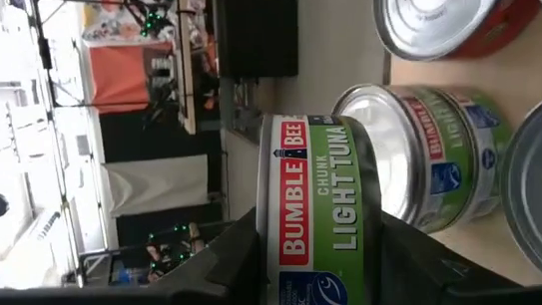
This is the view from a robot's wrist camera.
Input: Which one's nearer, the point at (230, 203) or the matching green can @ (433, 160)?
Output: matching green can @ (433, 160)
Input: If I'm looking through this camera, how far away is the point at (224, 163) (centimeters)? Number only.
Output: 527.2
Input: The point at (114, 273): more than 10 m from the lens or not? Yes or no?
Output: No.
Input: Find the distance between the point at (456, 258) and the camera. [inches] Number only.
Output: 2.6
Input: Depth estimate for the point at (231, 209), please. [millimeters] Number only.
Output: 5079
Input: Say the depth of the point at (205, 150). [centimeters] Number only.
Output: 494.4
